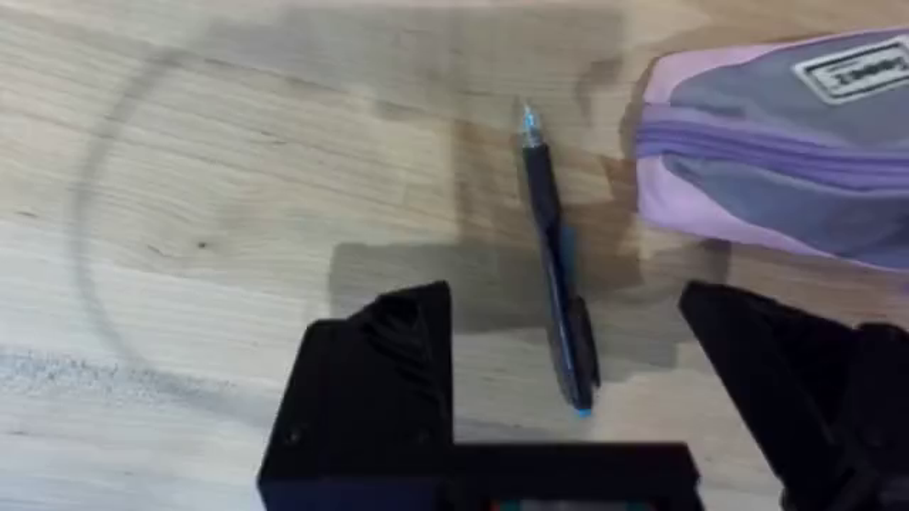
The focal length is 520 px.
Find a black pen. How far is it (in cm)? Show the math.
Position in the image: (558, 290)
Endpoints: (534, 113), (583, 415)
Span in the image = sqrt((583 - 534)^2 + (415 - 113)^2) = 306 px
Actual span: about 14.5 cm
Distance = focal length * actual span / span in the image = 520 * 14.5 / 306 = 24.6 cm
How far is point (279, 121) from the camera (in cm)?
21.0
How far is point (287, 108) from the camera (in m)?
0.209
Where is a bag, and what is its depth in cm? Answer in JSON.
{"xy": [796, 156], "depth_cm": 15.8}
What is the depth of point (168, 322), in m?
0.228
